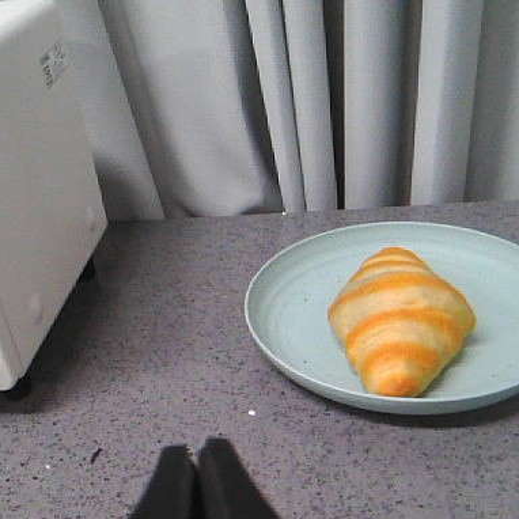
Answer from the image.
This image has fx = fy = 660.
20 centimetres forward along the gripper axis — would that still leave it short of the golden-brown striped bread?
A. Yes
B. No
A
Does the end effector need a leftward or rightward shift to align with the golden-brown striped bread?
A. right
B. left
A
